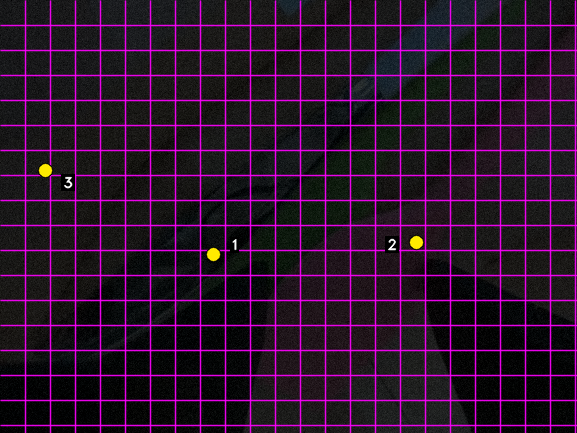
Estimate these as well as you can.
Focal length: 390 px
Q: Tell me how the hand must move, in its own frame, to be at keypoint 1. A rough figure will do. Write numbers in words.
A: left: four centimetres, up: one centimetre and back: zero centimetres
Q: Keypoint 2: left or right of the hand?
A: right
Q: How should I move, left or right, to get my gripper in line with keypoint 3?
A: left
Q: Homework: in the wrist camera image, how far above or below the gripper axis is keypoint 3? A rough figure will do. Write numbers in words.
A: up: three centimetres
